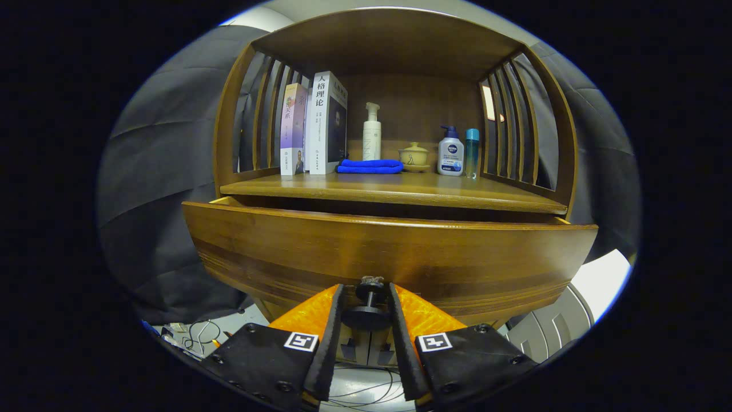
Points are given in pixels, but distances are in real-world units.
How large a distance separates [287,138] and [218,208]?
249 mm

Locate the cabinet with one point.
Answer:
(394, 51)

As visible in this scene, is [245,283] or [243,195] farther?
[243,195]

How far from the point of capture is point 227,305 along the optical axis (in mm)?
646

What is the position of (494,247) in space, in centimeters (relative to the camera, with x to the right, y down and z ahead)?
(9.1, 2.8, 11.3)

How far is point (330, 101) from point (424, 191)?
0.982ft

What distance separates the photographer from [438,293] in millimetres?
132

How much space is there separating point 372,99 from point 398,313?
579 millimetres

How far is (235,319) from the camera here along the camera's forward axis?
636mm

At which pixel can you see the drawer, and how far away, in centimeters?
[389, 252], 12.5 centimeters

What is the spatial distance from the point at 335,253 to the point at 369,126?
374 mm

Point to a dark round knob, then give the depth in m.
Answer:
(367,312), 0.102 m

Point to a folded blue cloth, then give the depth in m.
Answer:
[370,166], 0.373 m

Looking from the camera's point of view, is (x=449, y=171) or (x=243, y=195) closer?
(x=243, y=195)

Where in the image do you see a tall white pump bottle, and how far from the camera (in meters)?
[372, 134], 0.399 meters

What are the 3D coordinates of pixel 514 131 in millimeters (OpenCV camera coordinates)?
(303, -196, 265)

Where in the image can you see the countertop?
[394,191]

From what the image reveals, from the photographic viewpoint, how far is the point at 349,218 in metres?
0.124

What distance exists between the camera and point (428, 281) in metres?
0.129

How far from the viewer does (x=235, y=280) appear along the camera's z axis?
174mm

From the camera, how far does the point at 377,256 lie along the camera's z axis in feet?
0.419

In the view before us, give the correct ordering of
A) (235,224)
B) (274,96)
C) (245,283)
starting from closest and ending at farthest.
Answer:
1. (235,224)
2. (245,283)
3. (274,96)

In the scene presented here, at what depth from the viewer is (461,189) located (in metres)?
0.229
